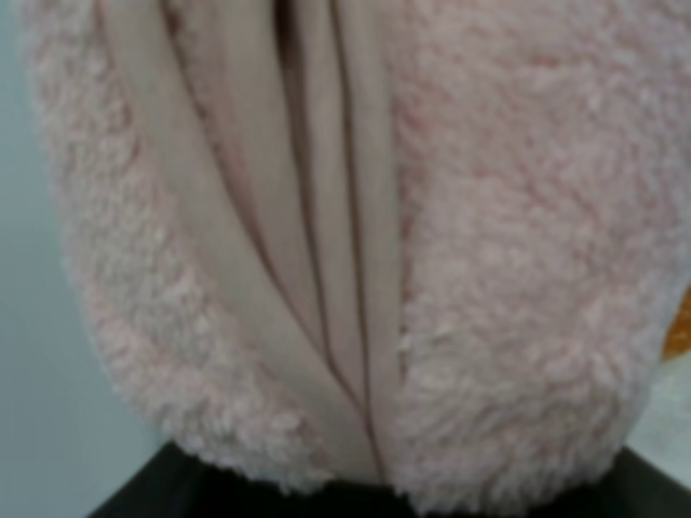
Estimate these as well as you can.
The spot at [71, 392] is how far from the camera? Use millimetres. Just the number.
332
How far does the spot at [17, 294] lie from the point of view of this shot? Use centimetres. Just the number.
31.3
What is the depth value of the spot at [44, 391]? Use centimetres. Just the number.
32.4
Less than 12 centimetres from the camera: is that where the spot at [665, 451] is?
No.
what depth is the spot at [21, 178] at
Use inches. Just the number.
12.2
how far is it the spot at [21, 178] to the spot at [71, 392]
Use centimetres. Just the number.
10.8
